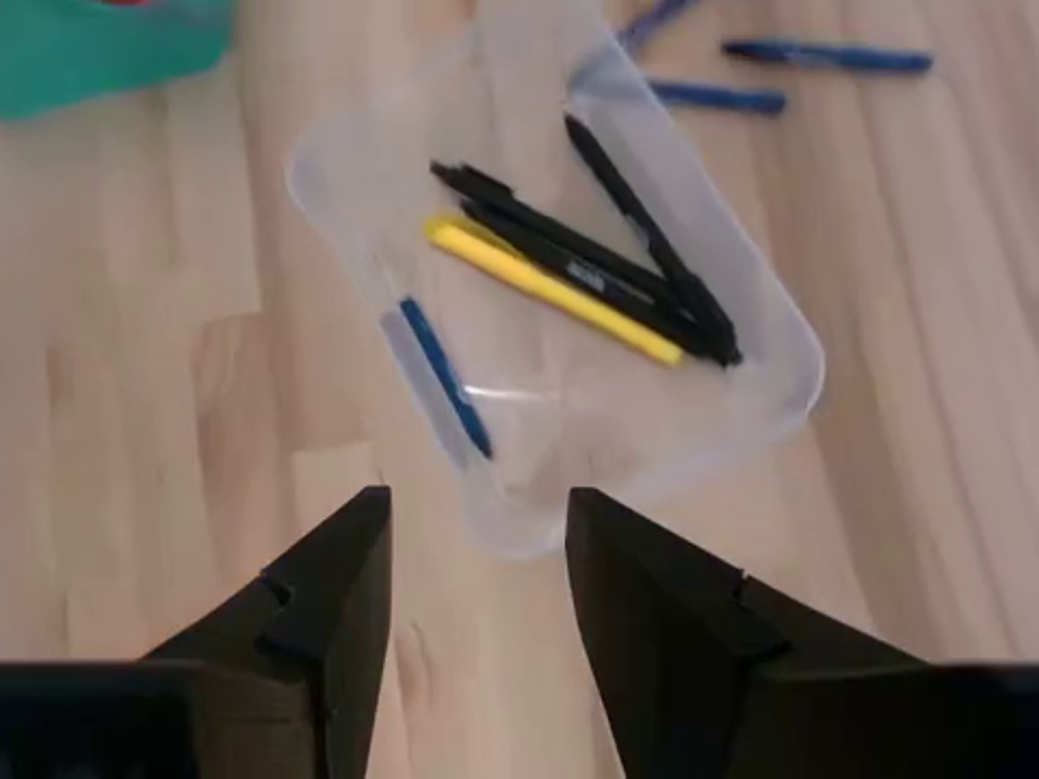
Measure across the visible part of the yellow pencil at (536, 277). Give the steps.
True span ≈ 13.6 cm
Edge pixels: (432, 221), (680, 354)
Span in the image = √((680 − 432)² + (354 − 221)²) = 281 px
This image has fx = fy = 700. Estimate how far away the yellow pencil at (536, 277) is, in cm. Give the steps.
Distance = focal length × true span / span in the image = 700 × 13.6 / 281 = 33.9 cm
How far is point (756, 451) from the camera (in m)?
0.309
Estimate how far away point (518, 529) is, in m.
0.330
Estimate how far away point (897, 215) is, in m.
0.306
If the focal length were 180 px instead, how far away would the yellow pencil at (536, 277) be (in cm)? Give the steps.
Distance = focal length × true span / span in the image = 180 × 13.6 / 281 = 8.7 cm
